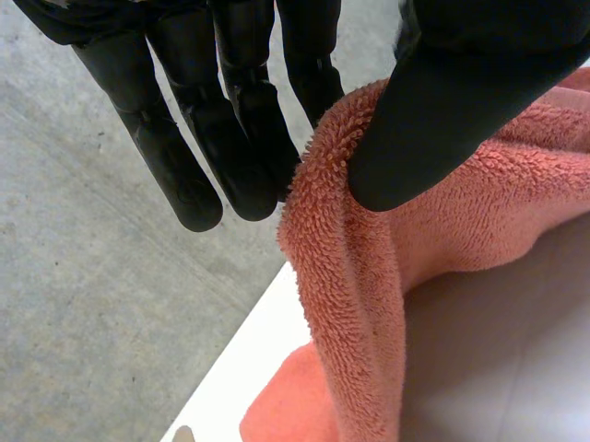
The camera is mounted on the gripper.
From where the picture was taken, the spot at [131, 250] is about 63.8 centimetres away.
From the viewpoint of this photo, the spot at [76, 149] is 62.6 centimetres away.
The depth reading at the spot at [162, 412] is 61.6 centimetres.
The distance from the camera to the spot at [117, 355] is 60.1 centimetres.
